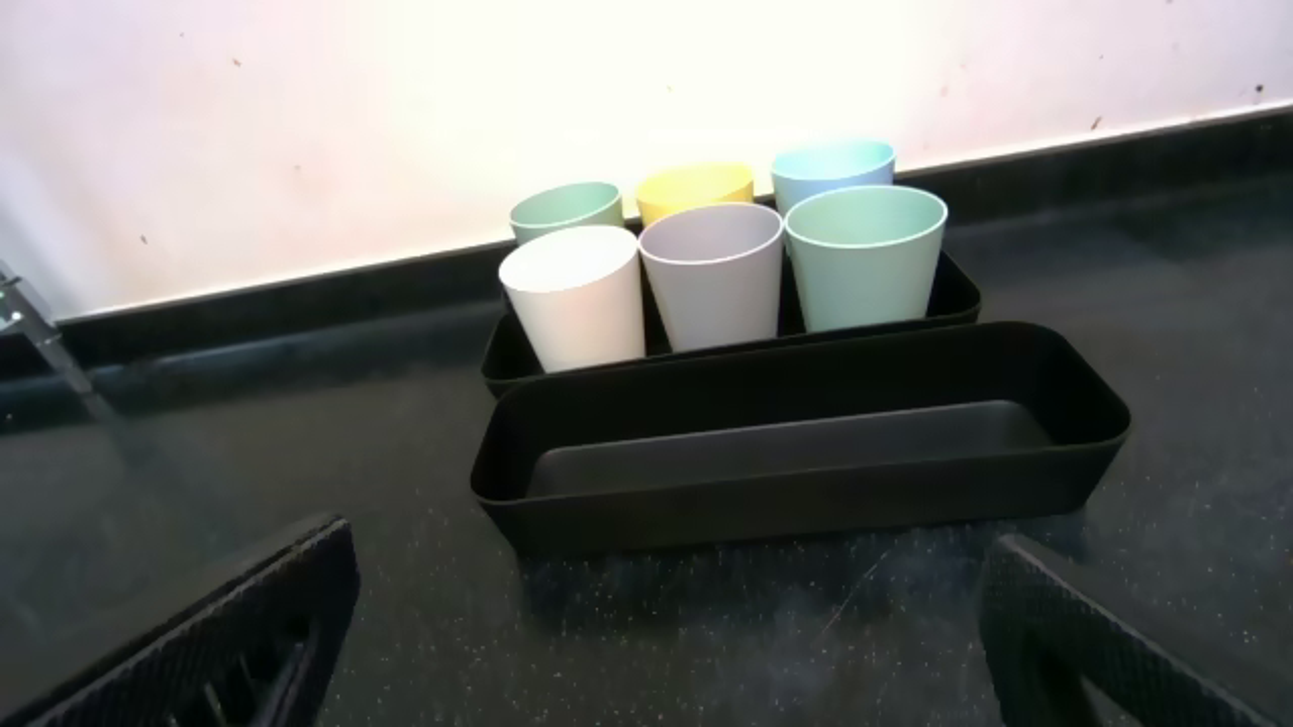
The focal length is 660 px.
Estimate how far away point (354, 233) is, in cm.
49.9
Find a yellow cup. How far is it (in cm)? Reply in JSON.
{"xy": [698, 184], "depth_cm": 43.6}
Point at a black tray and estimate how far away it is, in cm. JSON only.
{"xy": [944, 425], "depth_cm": 31.1}
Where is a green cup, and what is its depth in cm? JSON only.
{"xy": [896, 219], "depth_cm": 35.9}
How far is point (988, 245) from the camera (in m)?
0.452
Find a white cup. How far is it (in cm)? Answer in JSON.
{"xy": [594, 299], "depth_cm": 33.3}
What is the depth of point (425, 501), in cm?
33.6
